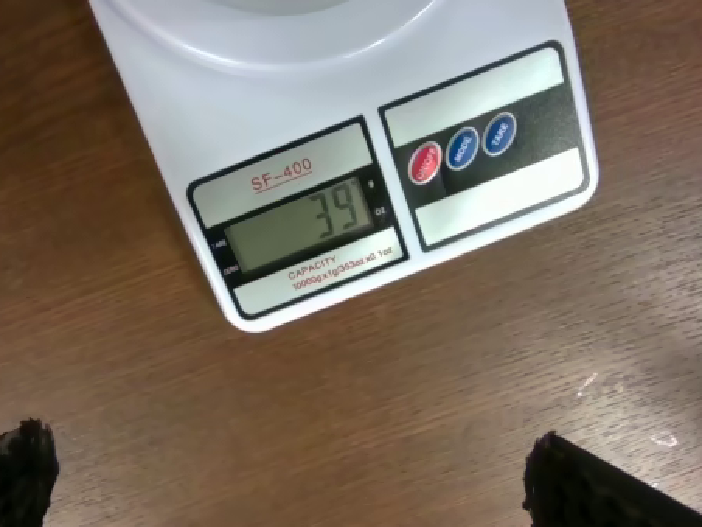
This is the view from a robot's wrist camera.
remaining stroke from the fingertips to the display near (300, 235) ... 4.1 in
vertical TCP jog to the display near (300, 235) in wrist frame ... 0.2 in up
